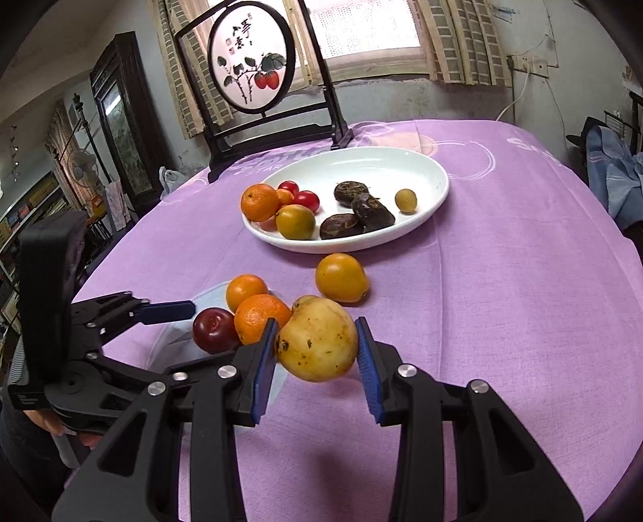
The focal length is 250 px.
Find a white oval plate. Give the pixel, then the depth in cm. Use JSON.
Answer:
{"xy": [425, 169], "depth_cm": 29.5}

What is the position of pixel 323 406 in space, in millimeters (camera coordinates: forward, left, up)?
(136, -3, -90)

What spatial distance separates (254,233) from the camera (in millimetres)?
244

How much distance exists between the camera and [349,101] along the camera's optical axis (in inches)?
37.05

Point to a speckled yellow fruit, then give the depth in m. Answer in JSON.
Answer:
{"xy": [317, 339], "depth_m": 0.100}

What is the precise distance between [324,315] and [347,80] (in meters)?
1.132

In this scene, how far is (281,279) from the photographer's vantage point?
0.235m

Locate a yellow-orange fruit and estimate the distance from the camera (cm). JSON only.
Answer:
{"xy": [340, 276], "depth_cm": 18.0}

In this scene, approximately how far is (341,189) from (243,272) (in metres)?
0.147

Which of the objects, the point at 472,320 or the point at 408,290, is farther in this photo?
the point at 408,290

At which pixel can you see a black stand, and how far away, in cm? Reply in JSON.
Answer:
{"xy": [251, 68], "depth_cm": 41.0}

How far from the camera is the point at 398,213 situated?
258mm

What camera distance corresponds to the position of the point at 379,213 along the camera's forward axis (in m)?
0.214

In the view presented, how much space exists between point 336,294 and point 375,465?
123 millimetres

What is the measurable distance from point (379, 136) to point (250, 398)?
0.521 metres

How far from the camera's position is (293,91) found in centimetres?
96.3

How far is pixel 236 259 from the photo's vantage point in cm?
27.6

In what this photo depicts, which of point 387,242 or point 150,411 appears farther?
point 387,242

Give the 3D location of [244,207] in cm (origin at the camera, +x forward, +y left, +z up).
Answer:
(26.3, 8.2, 6.1)

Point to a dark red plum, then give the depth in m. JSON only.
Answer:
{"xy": [212, 329], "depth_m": 0.169}

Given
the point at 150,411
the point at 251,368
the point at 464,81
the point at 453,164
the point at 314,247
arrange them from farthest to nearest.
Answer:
the point at 464,81
the point at 453,164
the point at 314,247
the point at 251,368
the point at 150,411

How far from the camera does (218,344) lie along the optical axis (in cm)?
16.8
